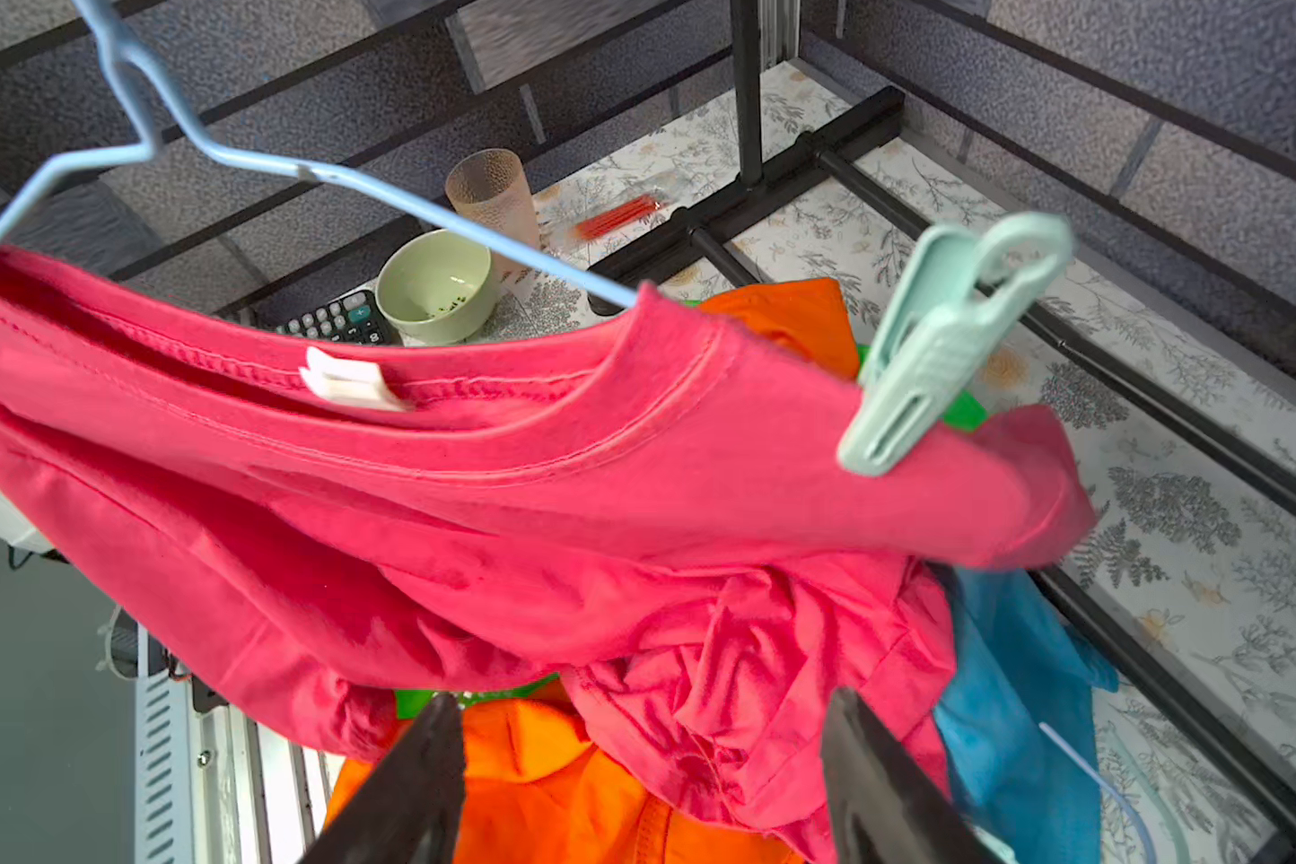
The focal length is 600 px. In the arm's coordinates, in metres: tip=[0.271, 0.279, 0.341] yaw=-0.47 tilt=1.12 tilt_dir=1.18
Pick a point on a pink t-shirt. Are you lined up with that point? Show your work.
Pink t-shirt: at (511, 474)
Spot straight below the gripper: (718, 820)
Error right in the image ≈ -0.048 m
Error up in the image ≈ 0.072 m
Image right, in the arm's axes = (cos(yaw), sin(yaw)) = (cos(-0.47), sin(-0.47)) = (0.892, -0.453)
Image up, in the arm's axes = (-sin(yaw), cos(yaw)) = (0.453, 0.892)
Move = error right × image right + error up × image up = -0.048 × (0.892, -0.453) + 0.072 × (0.453, 0.892) = (-0.010, 0.086) m
Goal = tip + move = (0.271, 0.279) + (-0.010, 0.086) = (0.261, 0.365) m
Length of the move = √((-0.010)² + 0.086²) = 0.087 m
Lined up (within 0.02 m)? 0.087 ≥ 0.02, so no
